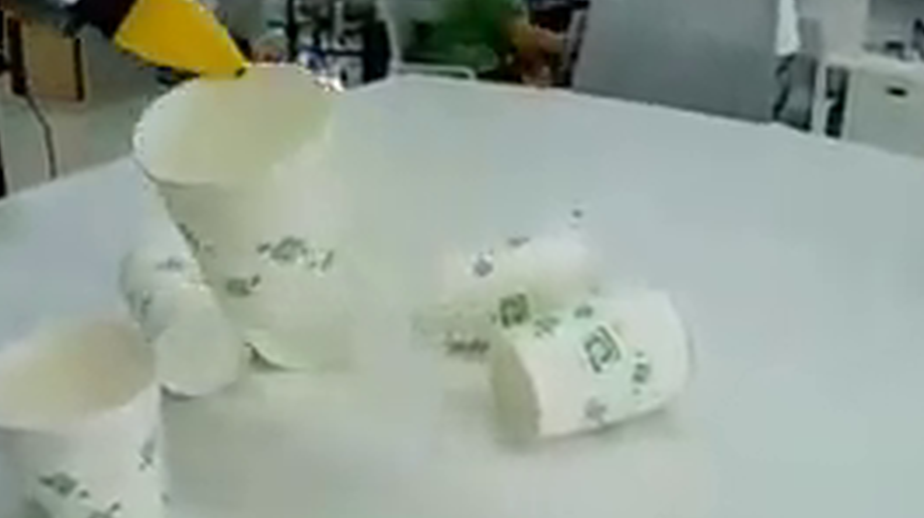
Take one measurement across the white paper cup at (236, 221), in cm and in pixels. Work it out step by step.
True size ≈ 5.8 cm
Endpoints: (176, 227), (340, 212)
Size in pixels = √((340 - 176)² + (227 - 212)²) = 165 px
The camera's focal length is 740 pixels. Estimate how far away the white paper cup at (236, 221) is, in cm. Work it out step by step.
Depth = focal length · true size / size in pixels = 740 · 5.8 / 165 = 26.0 cm
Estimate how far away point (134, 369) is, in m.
0.244
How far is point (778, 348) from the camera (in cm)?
42.3
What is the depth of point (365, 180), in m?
0.721
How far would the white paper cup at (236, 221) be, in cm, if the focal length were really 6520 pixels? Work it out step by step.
Depth = focal length · true size / size in pixels = 6520 · 5.8 / 165 = 229.2 cm
